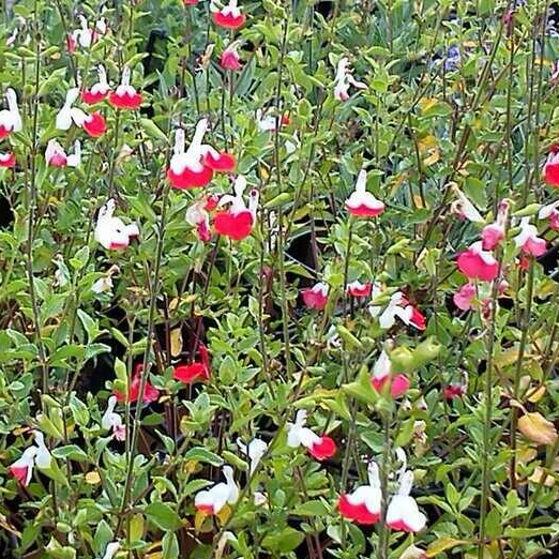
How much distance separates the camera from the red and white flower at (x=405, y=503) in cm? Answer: 64.5
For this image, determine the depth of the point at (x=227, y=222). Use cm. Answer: 74.3
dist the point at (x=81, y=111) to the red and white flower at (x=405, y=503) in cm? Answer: 26.6
